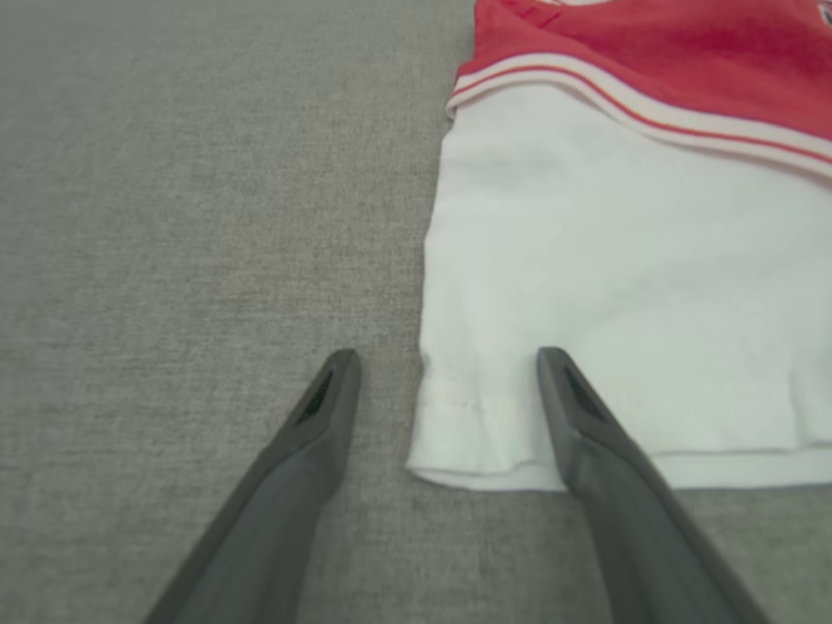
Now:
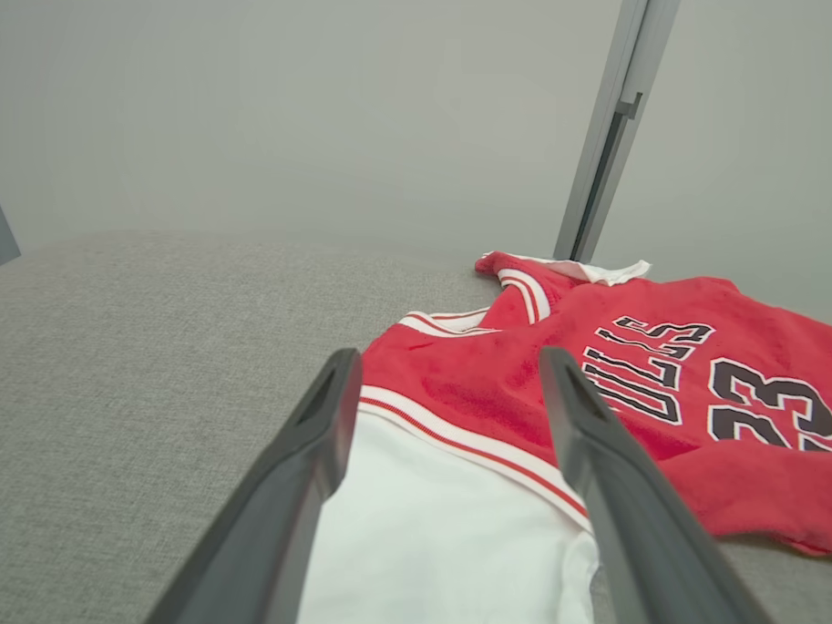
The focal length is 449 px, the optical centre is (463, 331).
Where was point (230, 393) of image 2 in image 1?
[17, 194]
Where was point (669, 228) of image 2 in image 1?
out of view
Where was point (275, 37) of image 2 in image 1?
out of view
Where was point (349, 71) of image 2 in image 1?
out of view
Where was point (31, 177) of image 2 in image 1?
out of view
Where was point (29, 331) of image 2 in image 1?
out of view
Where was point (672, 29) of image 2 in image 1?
out of view
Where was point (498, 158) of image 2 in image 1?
out of view
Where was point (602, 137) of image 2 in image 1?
out of view
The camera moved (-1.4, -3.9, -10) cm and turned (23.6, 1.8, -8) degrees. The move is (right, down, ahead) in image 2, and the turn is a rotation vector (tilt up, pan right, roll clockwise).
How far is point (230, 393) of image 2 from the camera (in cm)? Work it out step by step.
Match in image 1: (17, 194)
Lens distortion: too large to triangulate
Depth ≈ 23.8 cm
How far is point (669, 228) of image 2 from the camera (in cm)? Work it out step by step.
Match in image 1: out of view, so can't triangulate
Depth ≈ 72.1 cm
